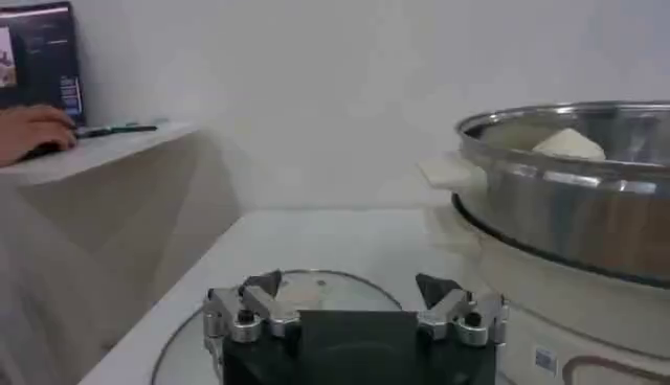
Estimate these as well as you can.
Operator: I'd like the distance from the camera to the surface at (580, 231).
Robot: About 21.4 centimeters from the camera.
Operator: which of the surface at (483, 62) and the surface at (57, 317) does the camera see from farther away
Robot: My answer is the surface at (57, 317).
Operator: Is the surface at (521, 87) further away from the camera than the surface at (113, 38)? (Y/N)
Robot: N
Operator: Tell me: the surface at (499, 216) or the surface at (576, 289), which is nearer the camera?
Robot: I'd say the surface at (576, 289).
